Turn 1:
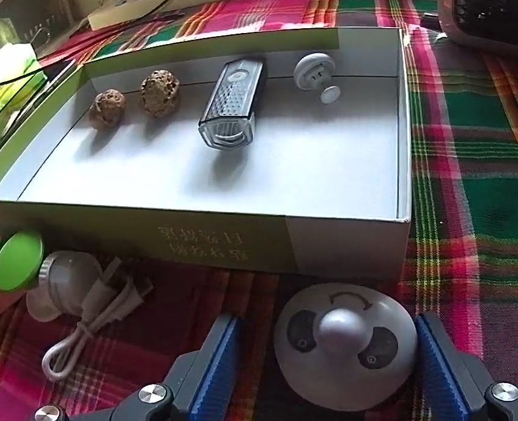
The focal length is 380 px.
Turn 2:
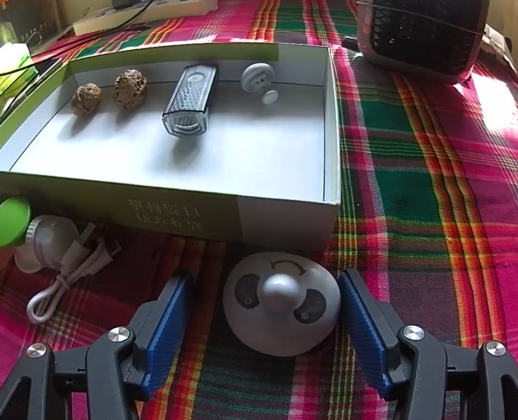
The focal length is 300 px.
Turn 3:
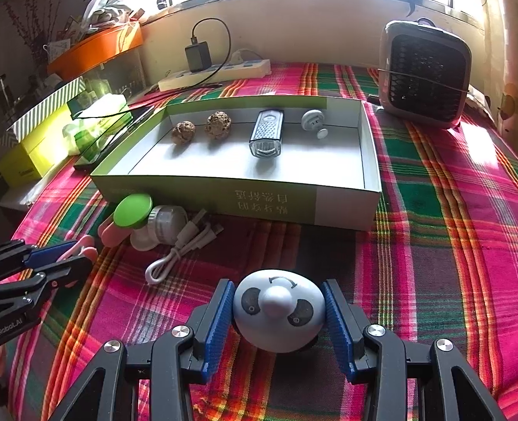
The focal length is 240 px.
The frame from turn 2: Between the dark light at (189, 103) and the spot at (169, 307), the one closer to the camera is the spot at (169, 307).
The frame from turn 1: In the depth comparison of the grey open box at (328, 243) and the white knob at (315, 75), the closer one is the grey open box.
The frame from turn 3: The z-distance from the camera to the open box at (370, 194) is 124 mm.
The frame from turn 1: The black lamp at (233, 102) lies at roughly 187 mm from the camera.
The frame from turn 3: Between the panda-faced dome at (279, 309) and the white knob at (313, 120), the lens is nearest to the panda-faced dome.
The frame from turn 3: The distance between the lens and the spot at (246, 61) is 444 mm.
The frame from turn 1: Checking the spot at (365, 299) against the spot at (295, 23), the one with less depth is the spot at (365, 299).
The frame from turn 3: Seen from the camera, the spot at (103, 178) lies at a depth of 179 mm.
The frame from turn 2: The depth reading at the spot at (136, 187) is 114 mm.
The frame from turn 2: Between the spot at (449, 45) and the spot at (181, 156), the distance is 234 mm.
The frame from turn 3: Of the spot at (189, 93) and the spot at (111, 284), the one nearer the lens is the spot at (111, 284).
